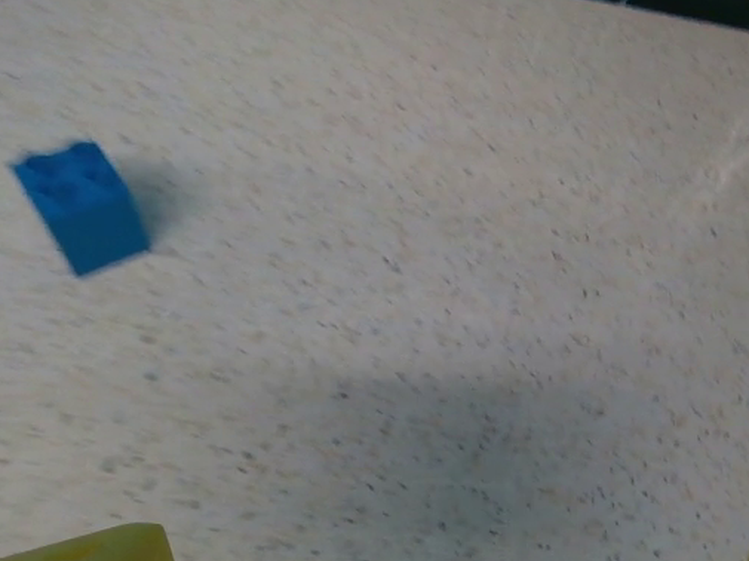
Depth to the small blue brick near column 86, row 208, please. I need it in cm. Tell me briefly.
It's about 21.7 cm away.
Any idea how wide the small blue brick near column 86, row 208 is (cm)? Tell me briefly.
I'd put it at 3.1 cm.
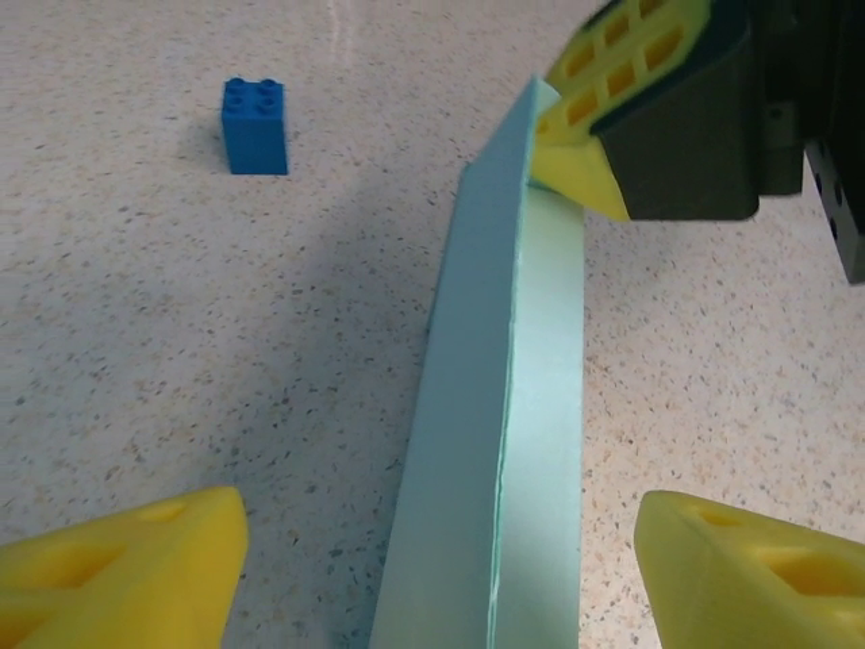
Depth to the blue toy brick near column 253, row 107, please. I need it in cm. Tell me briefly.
It's about 27.5 cm away.
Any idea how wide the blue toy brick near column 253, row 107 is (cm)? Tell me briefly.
I'd put it at 3.2 cm.
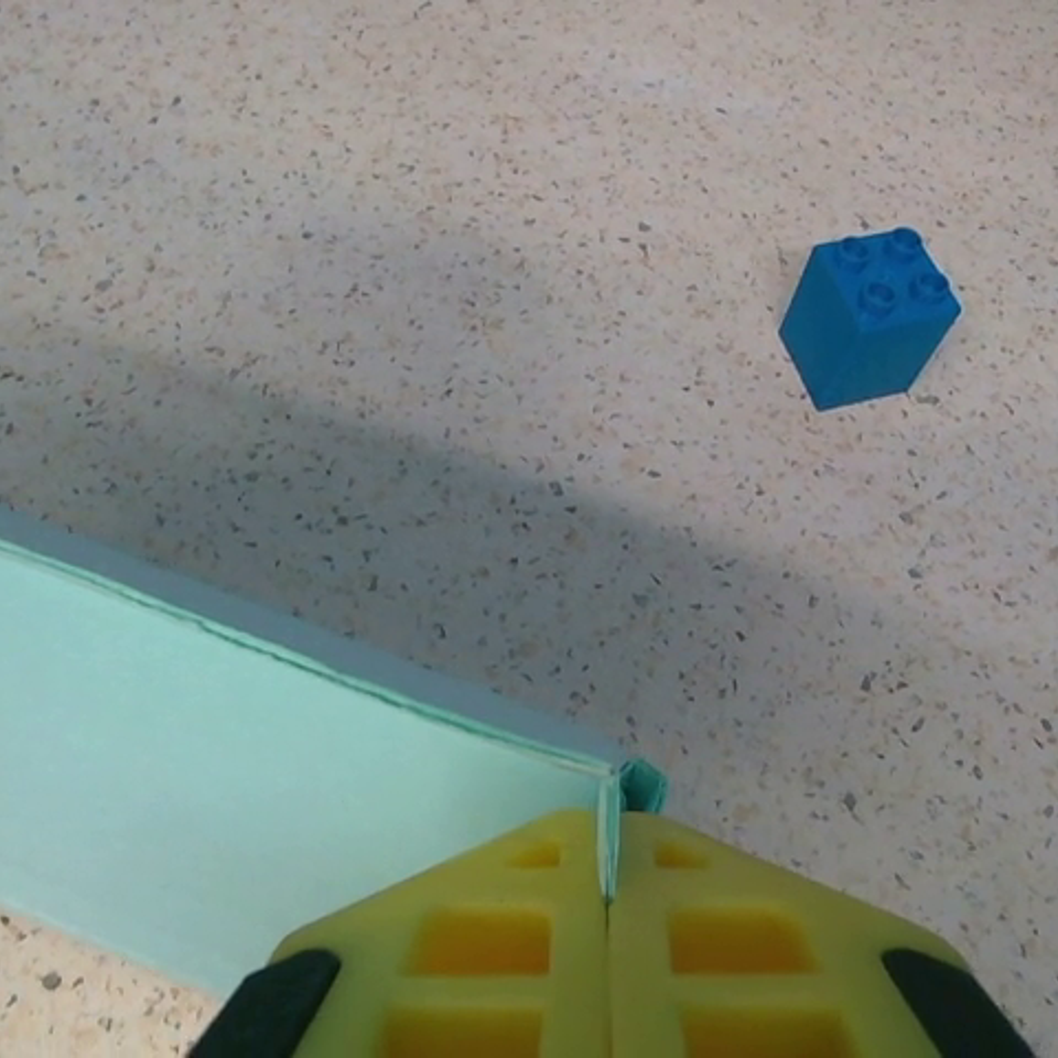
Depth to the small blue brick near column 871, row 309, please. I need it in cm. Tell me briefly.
It's about 23.0 cm away.
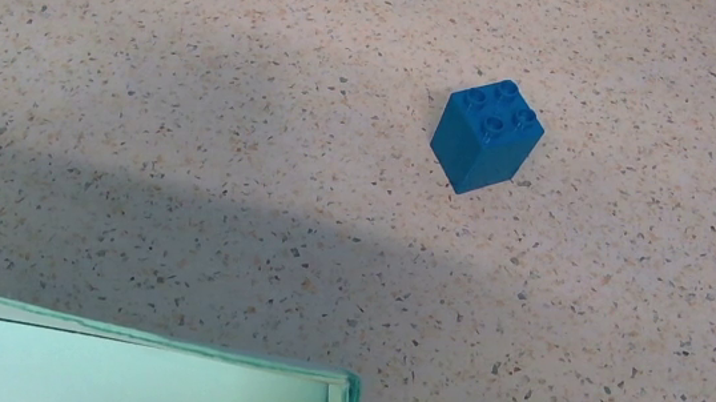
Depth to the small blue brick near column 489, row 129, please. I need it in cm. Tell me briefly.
It's about 21.9 cm away.
